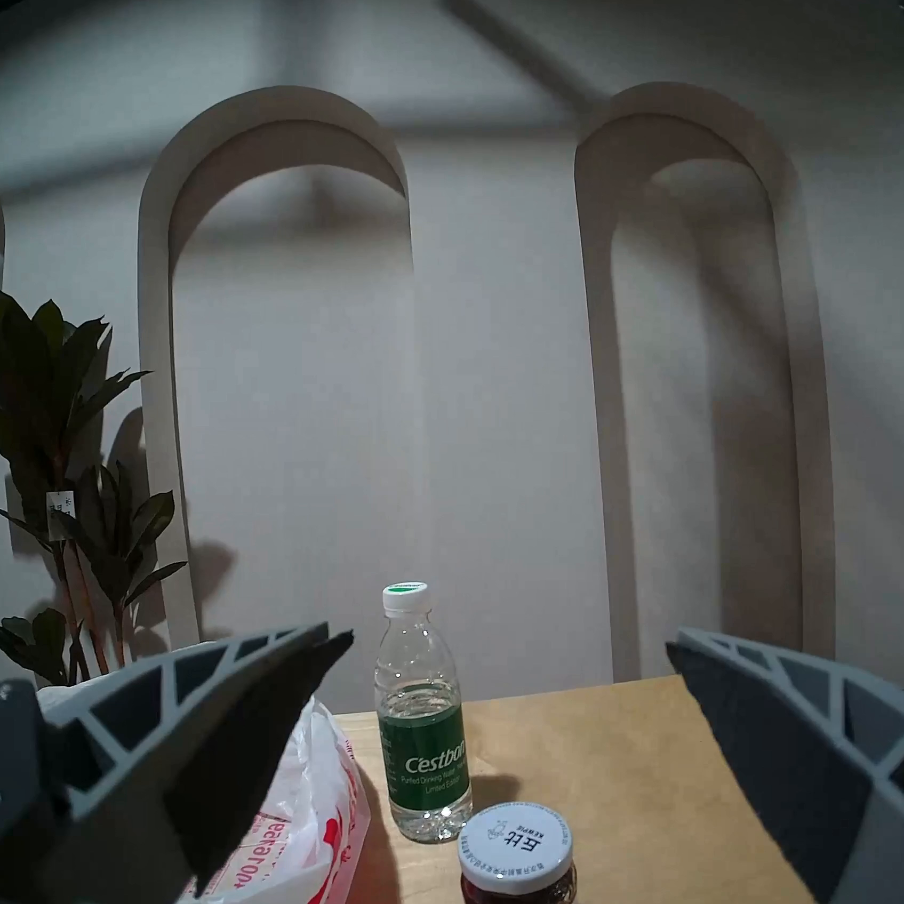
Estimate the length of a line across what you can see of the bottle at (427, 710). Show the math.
Physical span ≈ 5.7 cm
Edge pixels: (378, 717), (460, 707)
Span in the image = √((460 - 378)² + (717 - 707)²) = 83 px
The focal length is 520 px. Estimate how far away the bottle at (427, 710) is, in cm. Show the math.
Depth = focal length × physical span / span in the image = 520 × 5.7 / 83 = 35.7 cm
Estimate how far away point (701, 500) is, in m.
1.768
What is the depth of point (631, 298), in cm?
172.5
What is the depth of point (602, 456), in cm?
172.7
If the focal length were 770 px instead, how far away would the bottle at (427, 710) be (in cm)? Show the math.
Depth = focal length × physical span / span in the image = 770 × 5.7 / 83 = 52.9 cm
